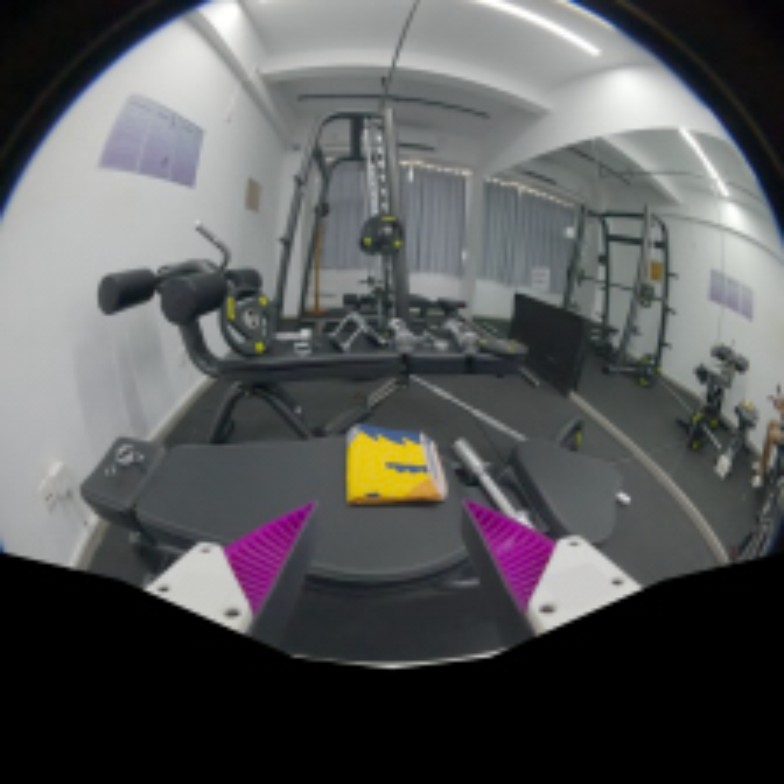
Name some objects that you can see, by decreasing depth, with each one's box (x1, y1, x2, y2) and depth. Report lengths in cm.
- gray curtain: [480, 182, 578, 294]; 457.8 cm
- gray curtain: [322, 164, 466, 276]; 419.9 cm
- wall poster: [532, 266, 550, 290]; 267.6 cm
- black flat panel: [508, 294, 588, 396]; 251.0 cm
- yellow folded towel: [346, 424, 448, 504]; 58.7 cm
- black weight bench: [80, 438, 620, 588]; 47.2 cm

